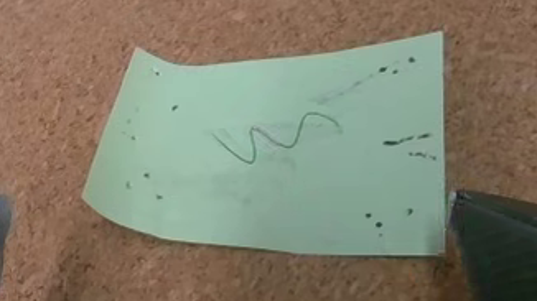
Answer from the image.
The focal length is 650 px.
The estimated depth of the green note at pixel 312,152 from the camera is 14 cm.
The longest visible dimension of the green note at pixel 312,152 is 8 cm.
